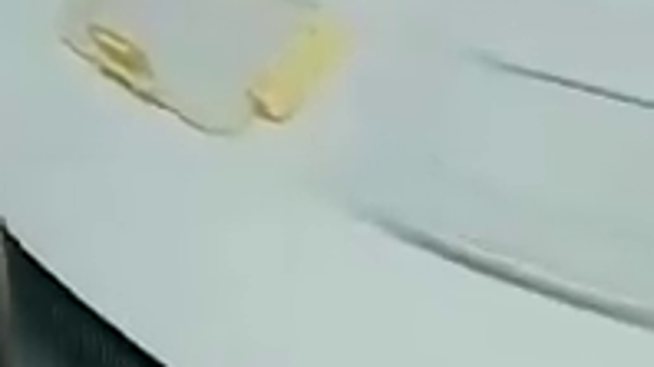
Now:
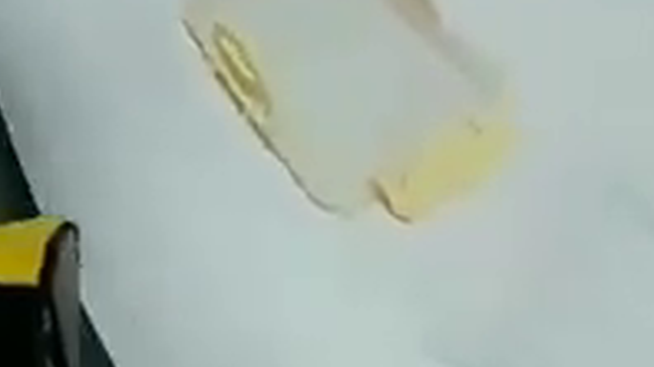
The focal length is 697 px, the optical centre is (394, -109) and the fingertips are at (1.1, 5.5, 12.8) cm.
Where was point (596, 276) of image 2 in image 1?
[445, 109]
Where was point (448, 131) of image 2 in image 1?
[293, 46]
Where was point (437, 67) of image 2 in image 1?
[270, 5]
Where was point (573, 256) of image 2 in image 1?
[421, 101]
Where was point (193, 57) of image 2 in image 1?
[77, 63]
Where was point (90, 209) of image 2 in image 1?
[20, 201]
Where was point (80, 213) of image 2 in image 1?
[9, 208]
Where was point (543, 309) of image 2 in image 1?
[407, 144]
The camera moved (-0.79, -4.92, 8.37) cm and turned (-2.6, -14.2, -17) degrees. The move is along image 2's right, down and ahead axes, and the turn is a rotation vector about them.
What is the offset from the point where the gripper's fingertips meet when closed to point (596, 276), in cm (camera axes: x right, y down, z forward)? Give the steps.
In image 1: (445, 109)
Lens distortion: too large to triangulate
Depth by eye ≈ 24.6 cm
Right of the camera ≈ 8.3 cm
Down from the camera ≈ 15.8 cm
Offset = (right, down, depth) − fingertips = (8.3, 15.8, 24.6) − (1.1, 5.5, 12.8) = (7.2, 10.3, 11.8) cm
Is that point where the fingertips would close? no
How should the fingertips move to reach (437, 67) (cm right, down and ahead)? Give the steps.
In image 1: (270, 5)
Lens distortion: small
Corrected for the turn = (270, 5) rotated by (2.6, 14.2, 17) degrees = (419, -44)
Disparity in y = -44 − 67 = -111 px
Pixels from centre = -44 − (-109) = 65 px
Depth = (focal length × move down − pixels from centre × move ahead) / disparity = (697 × (-4.92) − 65 × 8.37) / (-111) = (-3429.24 − 544.05) / (-111) = -3973.29 / (-111) = 35.8 cm
Right of the camera ≈ 2.2 cm
Down from the camera ≈ 9.3 cm
Offset = (right, down, depth) − fingertips = (2.2, 9.3, 35.8) − (1.1, 5.5, 12.8) = (1.1, 3.8, 23.0) cm
Is that point where the fingertips would close? no
